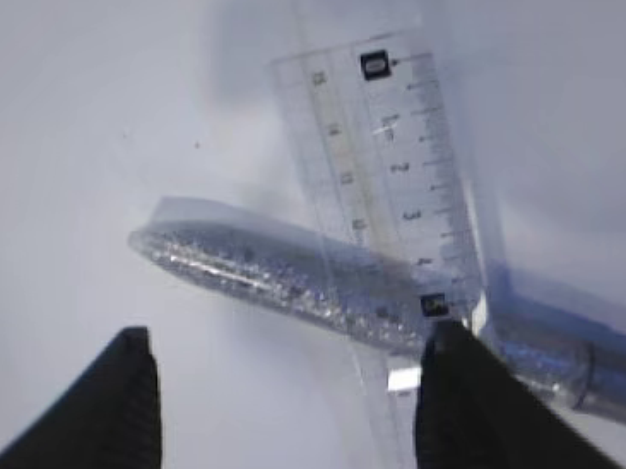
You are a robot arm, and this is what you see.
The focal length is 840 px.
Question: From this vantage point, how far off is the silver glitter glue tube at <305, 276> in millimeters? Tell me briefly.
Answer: Its depth is about 185 mm.

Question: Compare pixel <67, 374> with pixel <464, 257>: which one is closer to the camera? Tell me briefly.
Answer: It's pixel <464, 257>.

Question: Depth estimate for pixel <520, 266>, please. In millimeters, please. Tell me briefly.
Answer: Around 184 mm.

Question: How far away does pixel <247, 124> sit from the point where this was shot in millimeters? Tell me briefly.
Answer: Approximately 183 mm.

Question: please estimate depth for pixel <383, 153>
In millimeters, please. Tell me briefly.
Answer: 170 mm.

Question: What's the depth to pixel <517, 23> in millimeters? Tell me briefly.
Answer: It's 168 mm away.

